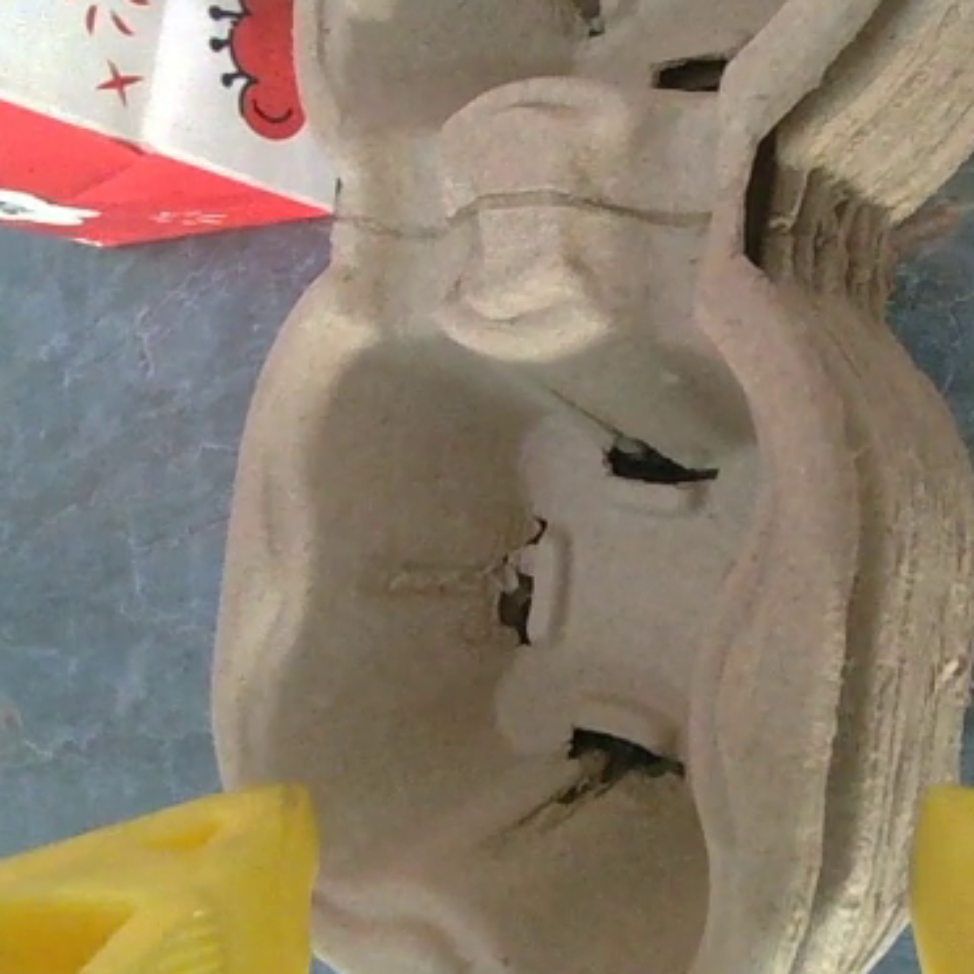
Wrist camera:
Given the gripper's current pointing direction, how far ahead of the fingertips is the brown pulp carrier at x=551, y=564 in cm? Leave out the unit.

7.9

sideways move needed to align with the brown pulp carrier at x=551, y=564 in cm? Leave out the unit. Positive means right.

-1.1

